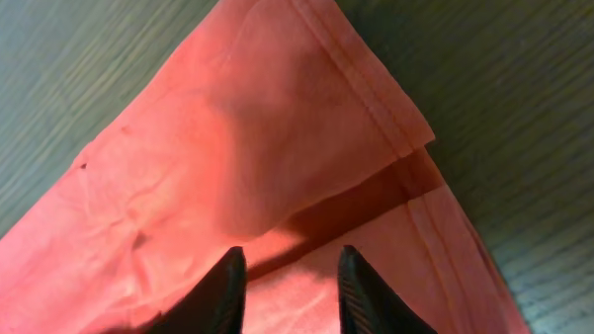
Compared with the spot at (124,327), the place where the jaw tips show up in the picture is higher.
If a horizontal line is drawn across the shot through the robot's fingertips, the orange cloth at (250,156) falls above it.
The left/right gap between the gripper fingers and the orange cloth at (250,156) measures 2 centimetres to the left.
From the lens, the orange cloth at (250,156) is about 14 centimetres away.
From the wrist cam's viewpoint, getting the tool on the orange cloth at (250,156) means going up.
